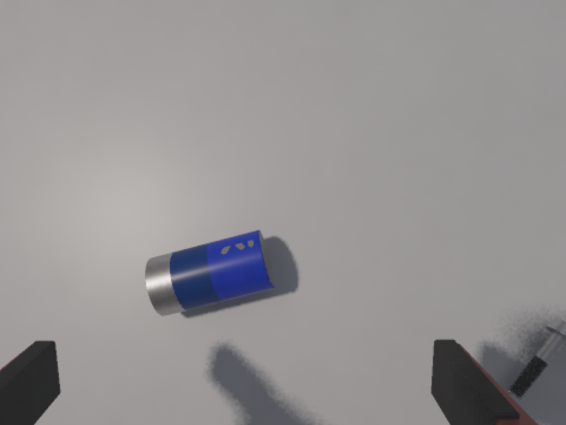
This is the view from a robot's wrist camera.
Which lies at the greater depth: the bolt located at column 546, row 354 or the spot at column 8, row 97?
spot at column 8, row 97

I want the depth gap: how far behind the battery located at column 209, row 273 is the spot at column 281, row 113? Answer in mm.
34

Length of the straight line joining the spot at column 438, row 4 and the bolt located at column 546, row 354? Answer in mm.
162

